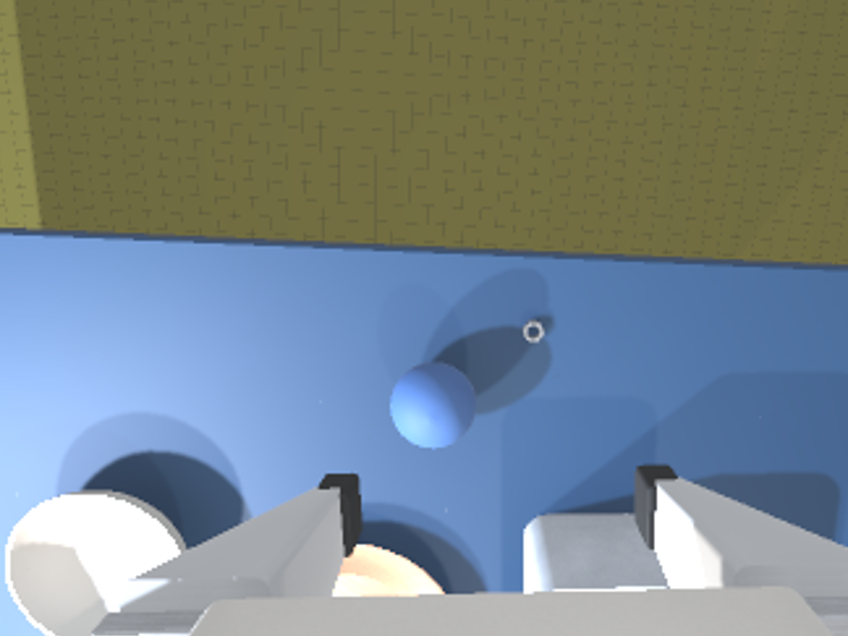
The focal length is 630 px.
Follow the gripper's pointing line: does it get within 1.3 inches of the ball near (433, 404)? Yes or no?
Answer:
No.
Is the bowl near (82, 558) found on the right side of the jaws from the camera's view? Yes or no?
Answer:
No.
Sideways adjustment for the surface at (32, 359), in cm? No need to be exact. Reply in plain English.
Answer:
The TCP must translate sideways to align with the surface at (32, 359), by 32 centimetres left.
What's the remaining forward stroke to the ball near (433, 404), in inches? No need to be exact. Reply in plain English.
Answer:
In the pointing direction, the distance still to close between the jaws and the ball near (433, 404) is 8 inches.
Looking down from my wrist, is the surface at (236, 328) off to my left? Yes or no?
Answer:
Yes.
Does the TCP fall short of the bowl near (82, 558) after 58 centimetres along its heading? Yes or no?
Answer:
No.
